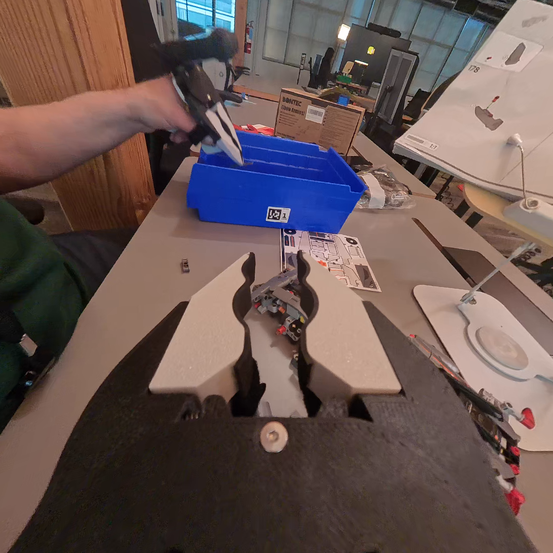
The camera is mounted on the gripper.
Would you say the point at (x=77, y=107) sits under 9 in away from the camera?
(A) No
(B) Yes
Answer: (A) No
Check which of the point at (x=518, y=290) and the point at (x=313, y=282) is farther from the camera.
(A) the point at (x=313, y=282)
(B) the point at (x=518, y=290)
Answer: (B) the point at (x=518, y=290)
If I drew a straight line from the point at (x=518, y=290) to the point at (x=461, y=27), how long would it be?
(A) 66.7 in
(B) 301.9 in
(C) 141.9 in
Answer: (B) 301.9 in
Depth reading at the point at (x=461, y=27)?
(A) 26.3 in
(B) 191.4 in
(C) 51.0 in
(D) 98.8 in
Answer: (B) 191.4 in
